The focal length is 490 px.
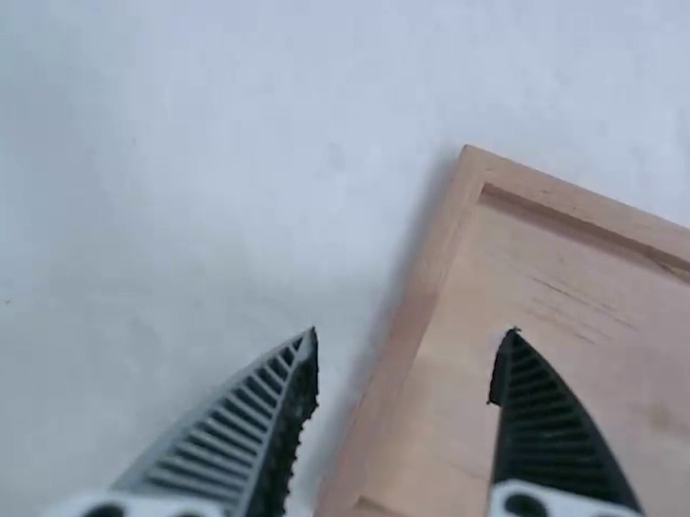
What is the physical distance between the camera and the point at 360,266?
0.153 m

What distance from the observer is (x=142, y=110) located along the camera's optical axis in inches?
6.29

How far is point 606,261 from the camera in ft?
0.503

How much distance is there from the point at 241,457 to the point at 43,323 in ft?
0.323

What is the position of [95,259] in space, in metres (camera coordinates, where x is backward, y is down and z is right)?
(-0.153, 0.000, -0.077)

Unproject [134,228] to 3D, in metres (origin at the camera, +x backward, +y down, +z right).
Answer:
(-0.155, -0.009, -0.066)

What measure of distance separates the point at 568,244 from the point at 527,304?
0.075ft

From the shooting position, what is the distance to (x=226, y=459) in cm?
8.7

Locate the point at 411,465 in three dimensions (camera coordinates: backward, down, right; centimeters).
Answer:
(-14.5, 6.1, 1.9)

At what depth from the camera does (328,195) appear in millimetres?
156

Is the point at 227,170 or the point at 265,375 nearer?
the point at 265,375

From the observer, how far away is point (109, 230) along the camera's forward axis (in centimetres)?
15.5

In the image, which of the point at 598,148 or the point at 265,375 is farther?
the point at 598,148

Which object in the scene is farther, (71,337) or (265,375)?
(71,337)

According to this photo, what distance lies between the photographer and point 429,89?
16.1 cm

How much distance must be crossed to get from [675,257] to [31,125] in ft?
0.680

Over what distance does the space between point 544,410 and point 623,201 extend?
0.090 meters

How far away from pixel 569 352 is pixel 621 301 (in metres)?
0.023

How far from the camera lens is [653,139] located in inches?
6.24

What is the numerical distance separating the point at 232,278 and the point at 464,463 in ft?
0.291

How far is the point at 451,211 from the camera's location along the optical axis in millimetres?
152
